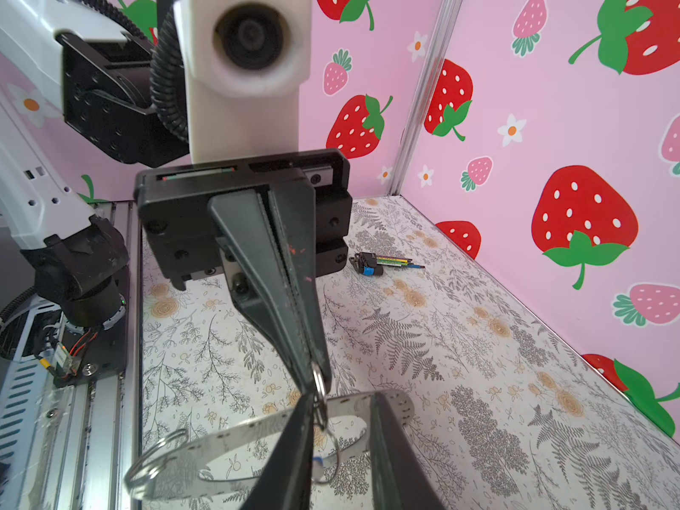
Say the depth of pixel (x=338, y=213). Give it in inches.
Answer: About 6.5 inches.
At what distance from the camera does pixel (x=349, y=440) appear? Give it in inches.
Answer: 14.6 inches, roughly.
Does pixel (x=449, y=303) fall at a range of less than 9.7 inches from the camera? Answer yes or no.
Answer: No.
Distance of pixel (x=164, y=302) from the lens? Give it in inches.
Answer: 18.5 inches or so.
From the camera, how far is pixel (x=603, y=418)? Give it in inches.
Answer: Estimated at 18.2 inches.
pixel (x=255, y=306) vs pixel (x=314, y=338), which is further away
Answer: That would be pixel (x=255, y=306).
